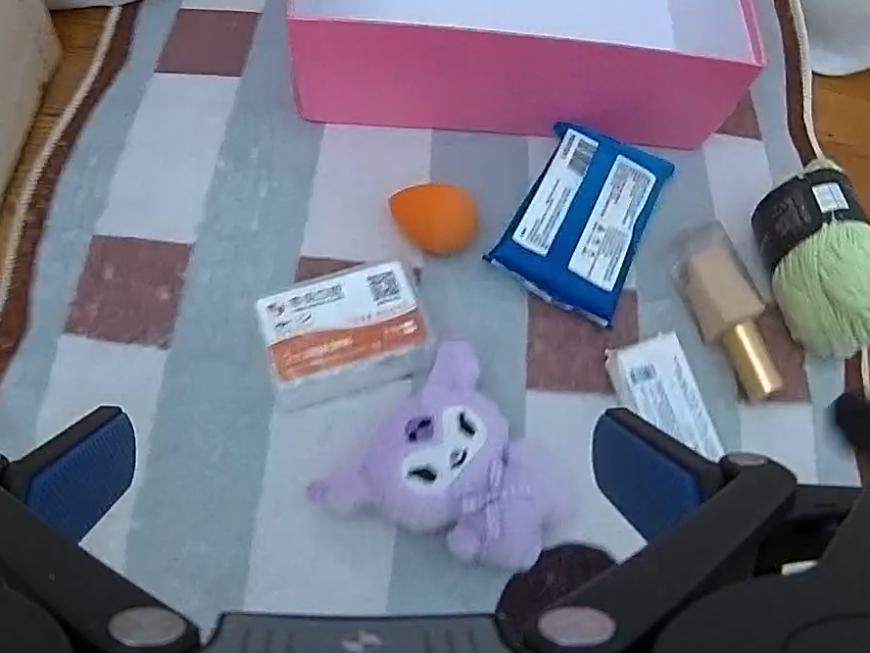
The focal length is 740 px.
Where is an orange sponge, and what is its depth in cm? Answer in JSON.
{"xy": [434, 221], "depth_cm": 41.6}
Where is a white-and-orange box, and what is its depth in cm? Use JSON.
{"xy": [346, 331], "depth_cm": 37.5}
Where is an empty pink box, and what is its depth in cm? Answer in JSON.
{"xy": [522, 76], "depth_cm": 41.6}
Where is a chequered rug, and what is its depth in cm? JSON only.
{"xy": [194, 189], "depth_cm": 45.3}
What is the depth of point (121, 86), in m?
0.49
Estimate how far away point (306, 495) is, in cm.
36.7
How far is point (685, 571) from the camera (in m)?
0.07
